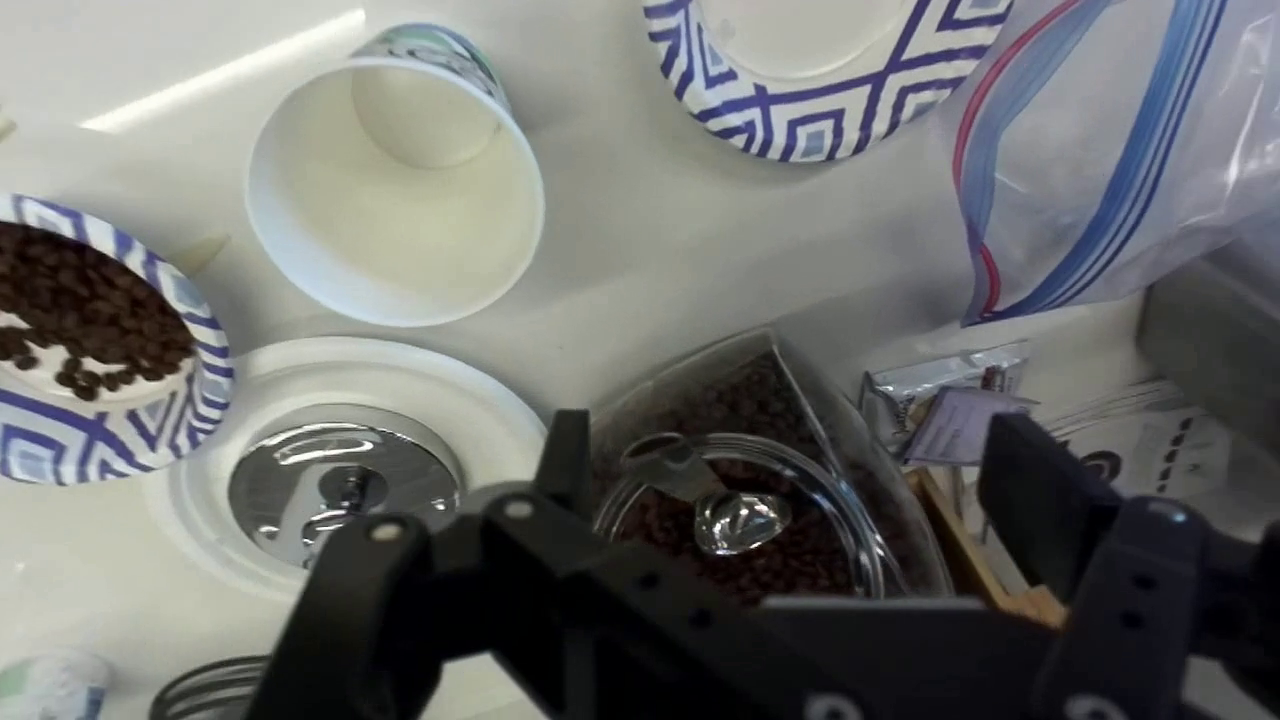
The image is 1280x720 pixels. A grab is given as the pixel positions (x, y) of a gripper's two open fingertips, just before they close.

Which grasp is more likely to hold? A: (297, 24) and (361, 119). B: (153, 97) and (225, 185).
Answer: A

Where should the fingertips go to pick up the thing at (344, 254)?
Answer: [[467, 187], [562, 219]]

